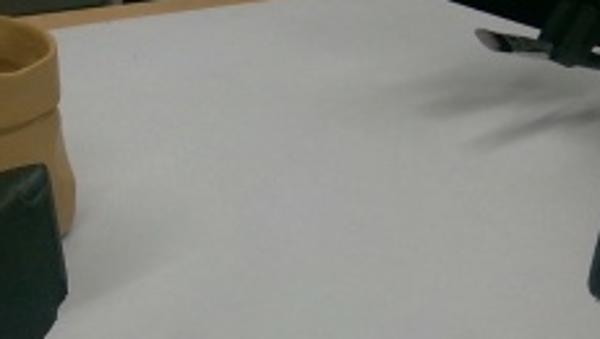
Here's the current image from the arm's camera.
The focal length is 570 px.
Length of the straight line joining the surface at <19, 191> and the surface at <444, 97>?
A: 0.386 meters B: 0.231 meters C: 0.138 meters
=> A: 0.386 meters
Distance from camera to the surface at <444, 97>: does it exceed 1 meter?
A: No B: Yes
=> A: No
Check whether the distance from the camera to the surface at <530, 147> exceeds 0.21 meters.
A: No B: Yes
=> B: Yes
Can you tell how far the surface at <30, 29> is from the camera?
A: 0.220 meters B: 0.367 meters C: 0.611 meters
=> A: 0.220 meters
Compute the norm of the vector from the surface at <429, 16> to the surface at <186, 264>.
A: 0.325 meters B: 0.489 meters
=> B: 0.489 meters
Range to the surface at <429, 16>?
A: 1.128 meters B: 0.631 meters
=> B: 0.631 meters
